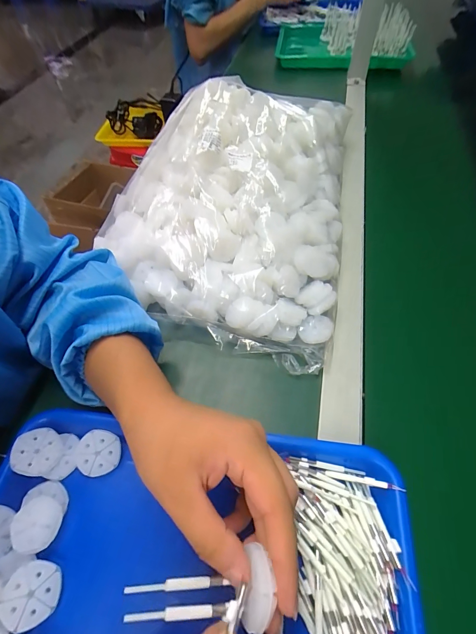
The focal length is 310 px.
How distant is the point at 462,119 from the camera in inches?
28.88

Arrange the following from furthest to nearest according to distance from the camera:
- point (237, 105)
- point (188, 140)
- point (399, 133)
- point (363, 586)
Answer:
point (399, 133)
point (237, 105)
point (188, 140)
point (363, 586)

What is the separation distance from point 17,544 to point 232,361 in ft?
0.77

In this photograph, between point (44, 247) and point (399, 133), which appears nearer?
point (44, 247)

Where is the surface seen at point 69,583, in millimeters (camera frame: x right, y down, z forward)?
(-135, 213, 251)

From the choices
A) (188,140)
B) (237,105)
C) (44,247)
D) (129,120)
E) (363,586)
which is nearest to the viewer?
(363,586)

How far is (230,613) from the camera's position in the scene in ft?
0.54

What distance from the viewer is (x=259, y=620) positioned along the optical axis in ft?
0.54

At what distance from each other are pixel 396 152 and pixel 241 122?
0.56 m

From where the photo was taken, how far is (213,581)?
0.590ft

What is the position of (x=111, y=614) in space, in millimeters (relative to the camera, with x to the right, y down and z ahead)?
(-99, 232, 245)

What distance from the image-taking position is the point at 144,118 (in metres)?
0.95

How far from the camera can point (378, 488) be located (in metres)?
0.25

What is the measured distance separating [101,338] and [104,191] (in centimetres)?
84.1

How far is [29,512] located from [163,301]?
0.735 feet

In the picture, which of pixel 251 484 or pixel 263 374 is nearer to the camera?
pixel 251 484

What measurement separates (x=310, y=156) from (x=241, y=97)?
0.14 meters

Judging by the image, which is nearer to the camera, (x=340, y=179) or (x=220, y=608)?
(x=220, y=608)

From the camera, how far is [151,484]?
0.660 feet

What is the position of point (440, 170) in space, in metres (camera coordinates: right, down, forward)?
(0.561, -0.407, 0.872)

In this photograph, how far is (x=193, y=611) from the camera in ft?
0.55

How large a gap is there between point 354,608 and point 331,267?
0.31 metres

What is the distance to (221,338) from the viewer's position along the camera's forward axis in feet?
1.16
